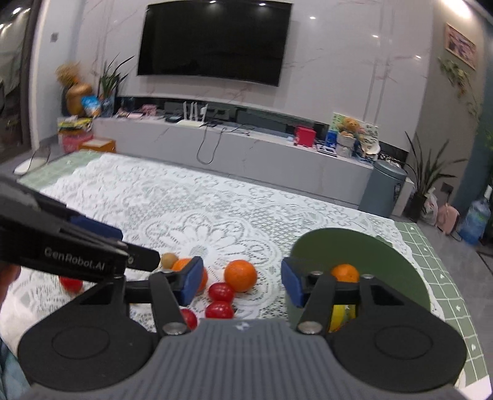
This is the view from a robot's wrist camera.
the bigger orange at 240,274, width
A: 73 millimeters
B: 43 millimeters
B
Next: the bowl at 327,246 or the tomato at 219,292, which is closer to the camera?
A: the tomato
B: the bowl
A
